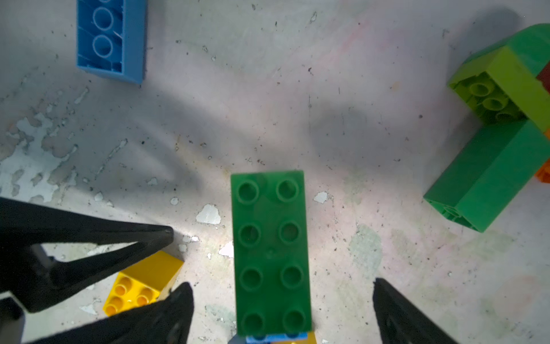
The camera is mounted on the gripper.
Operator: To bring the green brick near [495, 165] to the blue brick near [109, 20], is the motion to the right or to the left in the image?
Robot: left
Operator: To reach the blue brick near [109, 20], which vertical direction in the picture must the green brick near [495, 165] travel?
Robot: up
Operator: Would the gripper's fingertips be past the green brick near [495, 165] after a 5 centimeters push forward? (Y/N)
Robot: N
